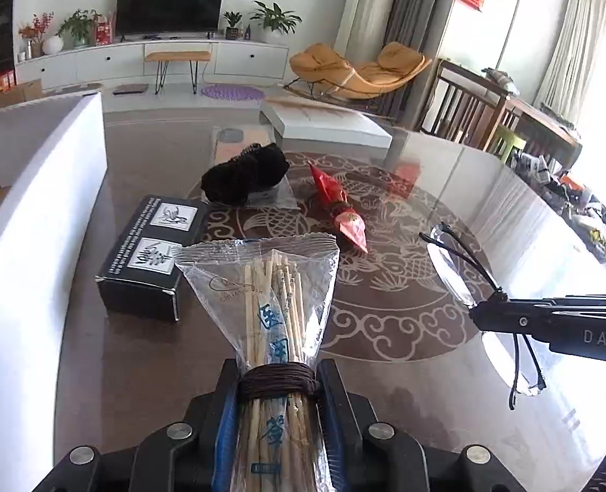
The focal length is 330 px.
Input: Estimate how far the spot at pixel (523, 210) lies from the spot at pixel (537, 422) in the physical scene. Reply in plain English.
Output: Going straight from the spot at pixel (537, 422) to the spot at pixel (523, 210) covers 19.5 inches.
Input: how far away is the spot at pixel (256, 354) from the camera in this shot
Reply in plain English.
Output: Measured from the camera, the spot at pixel (256, 354) is 4.3 inches away.
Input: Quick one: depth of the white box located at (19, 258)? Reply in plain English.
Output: The camera is separated from the white box located at (19, 258) by 5.0 inches.
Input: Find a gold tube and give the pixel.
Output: I can't spot any gold tube.
